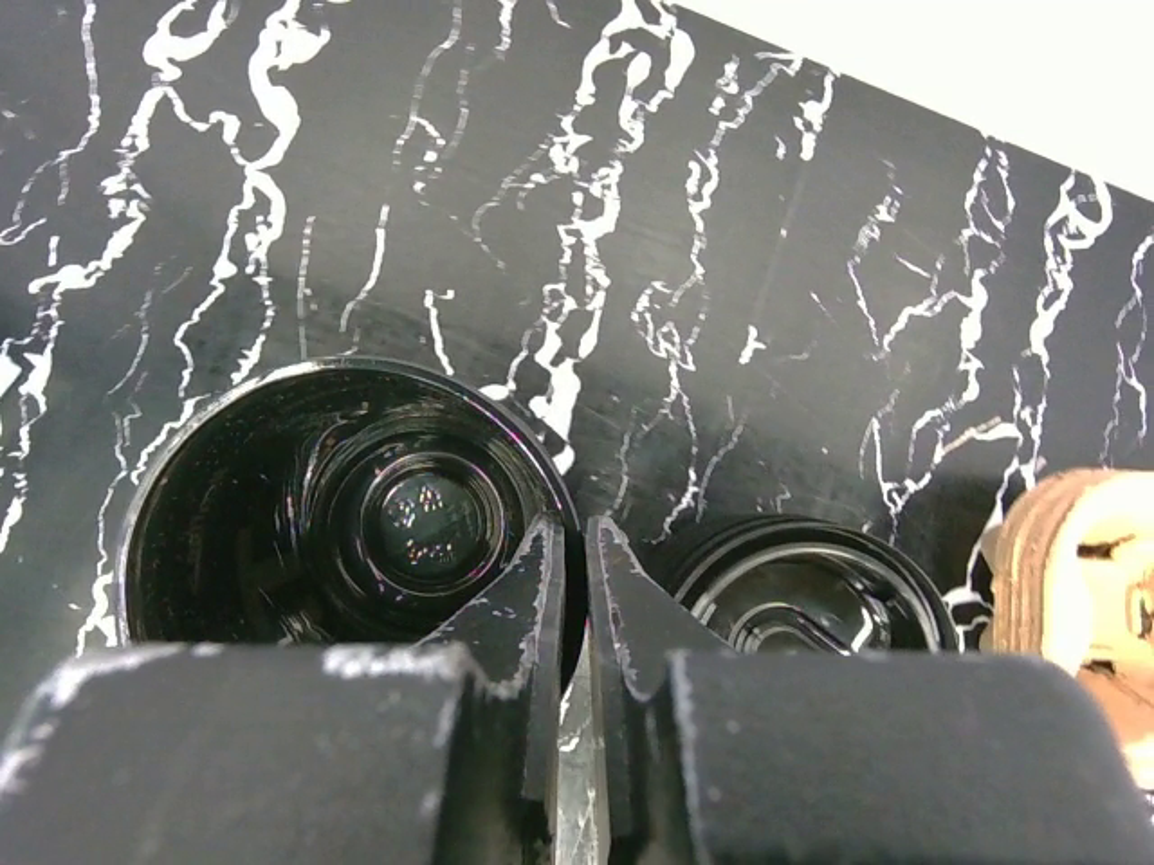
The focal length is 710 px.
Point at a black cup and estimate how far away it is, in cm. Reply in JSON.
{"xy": [347, 500], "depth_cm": 21.3}
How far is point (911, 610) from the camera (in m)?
0.227
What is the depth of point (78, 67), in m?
0.275
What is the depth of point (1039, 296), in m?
0.315
